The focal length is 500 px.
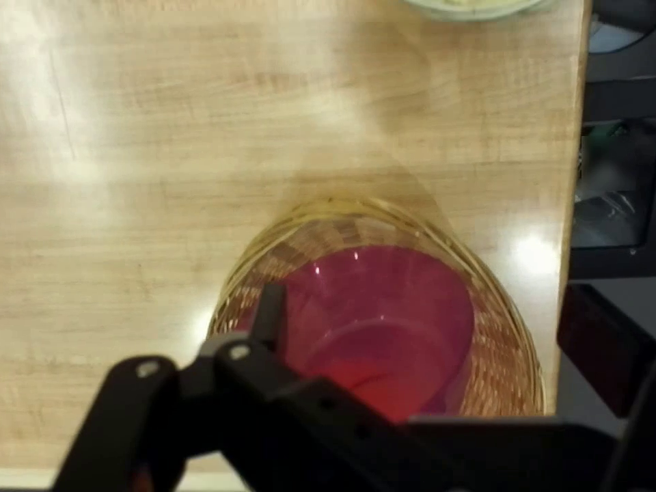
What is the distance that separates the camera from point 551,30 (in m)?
0.26

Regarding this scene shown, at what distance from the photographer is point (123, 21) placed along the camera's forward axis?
275 mm

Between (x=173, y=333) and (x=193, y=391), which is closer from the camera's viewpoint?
(x=193, y=391)

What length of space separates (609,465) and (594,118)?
2.509 ft

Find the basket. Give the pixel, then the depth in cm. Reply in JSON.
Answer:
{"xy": [504, 342], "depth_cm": 25.7}

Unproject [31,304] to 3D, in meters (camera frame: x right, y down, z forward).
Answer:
(-0.198, 0.039, 0.337)

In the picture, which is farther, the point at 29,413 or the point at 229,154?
the point at 29,413

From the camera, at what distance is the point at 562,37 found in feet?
0.84

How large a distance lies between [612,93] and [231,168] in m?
0.64

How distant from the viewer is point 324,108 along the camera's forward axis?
0.914 ft

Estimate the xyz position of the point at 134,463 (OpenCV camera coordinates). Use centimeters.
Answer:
(-3.1, 3.5, 8.1)

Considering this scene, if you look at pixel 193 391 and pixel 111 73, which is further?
pixel 111 73

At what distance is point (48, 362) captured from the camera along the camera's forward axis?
0.35m

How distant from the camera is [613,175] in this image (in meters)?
0.75

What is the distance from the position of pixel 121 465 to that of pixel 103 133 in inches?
10.15

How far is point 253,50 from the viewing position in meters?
0.27

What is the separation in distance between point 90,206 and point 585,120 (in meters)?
0.68

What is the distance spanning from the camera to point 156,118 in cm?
29.0

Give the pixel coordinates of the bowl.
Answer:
[387, 294]
